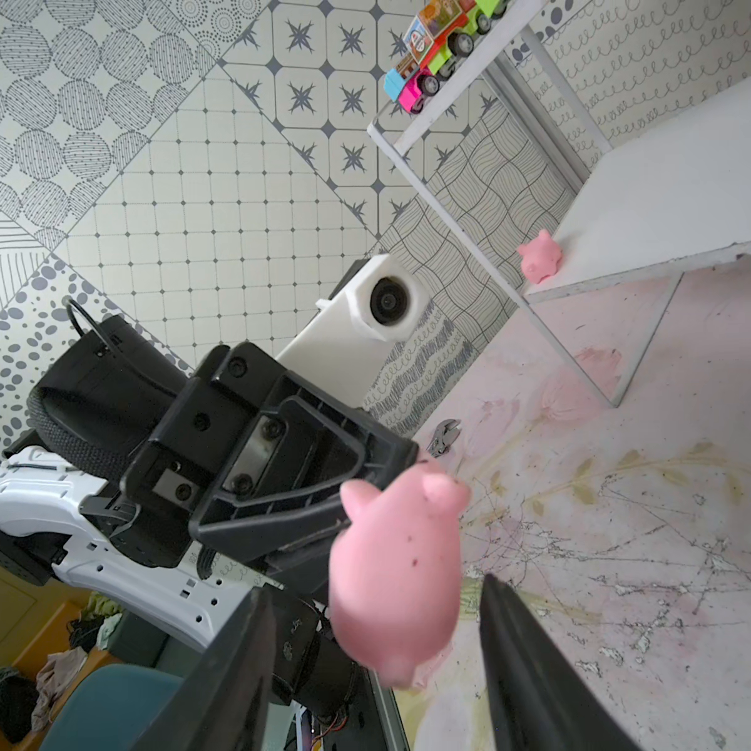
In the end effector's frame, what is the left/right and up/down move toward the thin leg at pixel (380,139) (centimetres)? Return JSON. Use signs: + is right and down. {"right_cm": 0.3, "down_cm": -9.0}
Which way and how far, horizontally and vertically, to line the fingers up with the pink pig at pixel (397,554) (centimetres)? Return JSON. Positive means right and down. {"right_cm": 0.5, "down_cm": -1.5}
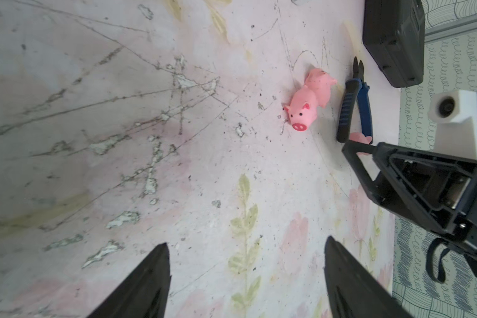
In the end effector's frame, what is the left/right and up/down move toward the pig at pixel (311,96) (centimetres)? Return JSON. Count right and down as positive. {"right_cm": 7.1, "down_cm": -2.0}
